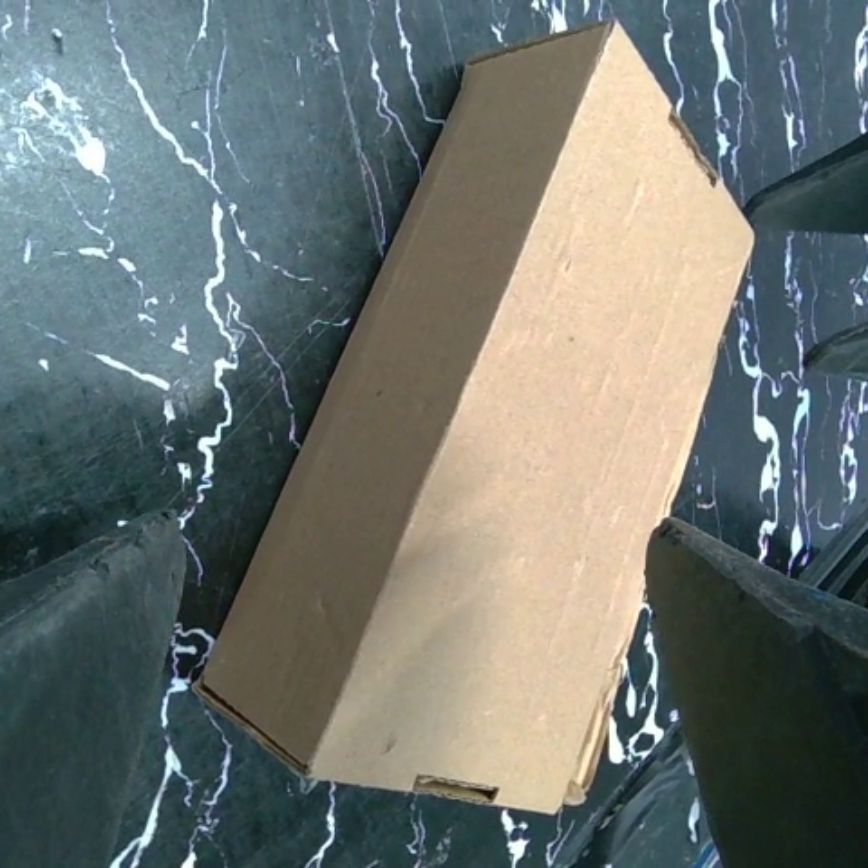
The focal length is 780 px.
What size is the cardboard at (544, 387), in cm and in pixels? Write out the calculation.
Actual size ≈ 17.8 cm
Edge pixels: (371, 785), (668, 104)
Size in the image = √((668 - 371)² + (785 - 104)²) = 743 px
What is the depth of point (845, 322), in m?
0.44
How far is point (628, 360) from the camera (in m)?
0.20
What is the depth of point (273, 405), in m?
0.19
